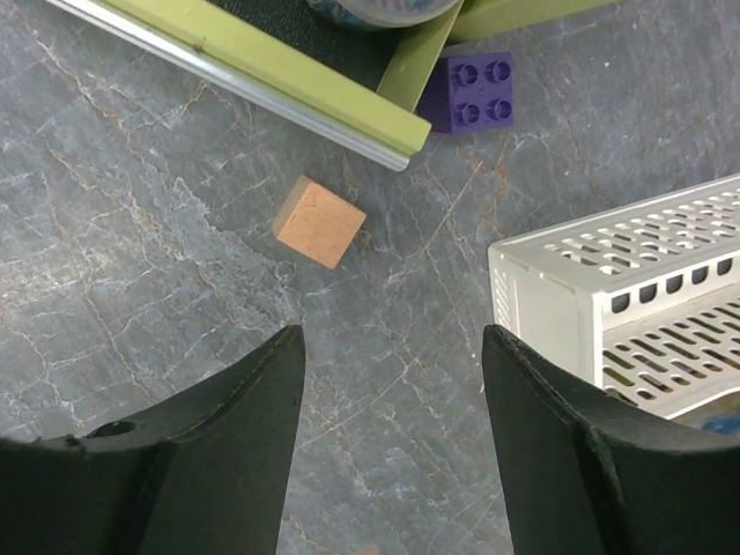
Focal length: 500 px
Q1. Scanning the photo from the right edge inward, does the wooden block located at <317, 222> show up earlier than the purple brick located at <467, 98>?
A1. no

Q2. In a Cartesian frame with y pointing up over the image, would subtracting the y of the wooden block located at <317, 222> from the y of the purple brick located at <467, 98> give a negative or positive number?
A2. positive

Q3. If a tool must reach the purple brick located at <467, 98> from the side facing the wooden block located at <317, 222>, is that left or right, from the camera's view?
A3. left

Q4. A curtain is lowered over the photo from its top edge. Which of the purple brick located at <467, 98> or the wooden block located at <317, 222> gets covered first?
A4. the purple brick

